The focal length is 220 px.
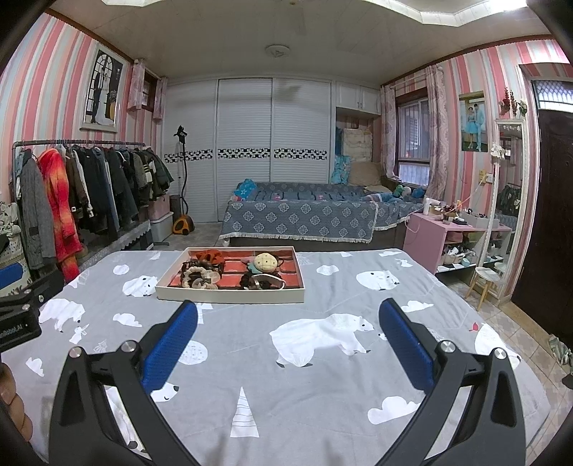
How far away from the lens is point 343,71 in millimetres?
2877

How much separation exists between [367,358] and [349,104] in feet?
13.41

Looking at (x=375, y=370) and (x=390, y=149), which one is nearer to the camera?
(x=375, y=370)

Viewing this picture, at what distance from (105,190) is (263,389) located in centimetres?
193.6

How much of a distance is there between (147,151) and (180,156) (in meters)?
1.19

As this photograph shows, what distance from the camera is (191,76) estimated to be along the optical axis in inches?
112.40

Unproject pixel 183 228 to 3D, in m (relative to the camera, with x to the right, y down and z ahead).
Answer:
(-1.591, -0.112, 3.147)

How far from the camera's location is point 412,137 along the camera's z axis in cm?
294.1

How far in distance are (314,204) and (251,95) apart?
2.65 metres

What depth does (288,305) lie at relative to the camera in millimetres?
442

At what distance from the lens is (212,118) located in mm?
3208

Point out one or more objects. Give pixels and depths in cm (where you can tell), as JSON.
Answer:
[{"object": "stool", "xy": [486, 272]}, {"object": "shallow cream tray", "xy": [229, 297], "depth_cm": 43.4}, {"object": "pink side table", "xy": [451, 232], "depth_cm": 155.8}]

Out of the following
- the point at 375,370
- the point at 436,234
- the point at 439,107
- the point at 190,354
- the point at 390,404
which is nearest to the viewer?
the point at 390,404

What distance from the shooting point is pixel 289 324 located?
0.38 m

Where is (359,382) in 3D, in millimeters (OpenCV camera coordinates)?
(101, 205, 246)

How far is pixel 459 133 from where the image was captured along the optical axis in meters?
1.76

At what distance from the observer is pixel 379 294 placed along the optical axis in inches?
18.04

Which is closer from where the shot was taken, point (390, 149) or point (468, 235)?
point (468, 235)
